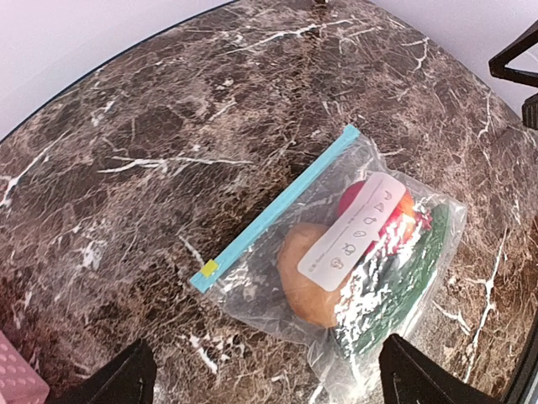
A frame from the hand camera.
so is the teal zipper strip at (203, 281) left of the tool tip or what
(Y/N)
Y
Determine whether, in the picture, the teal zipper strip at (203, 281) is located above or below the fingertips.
above
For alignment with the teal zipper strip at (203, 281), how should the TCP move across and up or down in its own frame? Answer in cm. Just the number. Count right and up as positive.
[-5.4, -7.3]
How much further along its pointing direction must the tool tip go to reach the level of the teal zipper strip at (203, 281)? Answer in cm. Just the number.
13.0
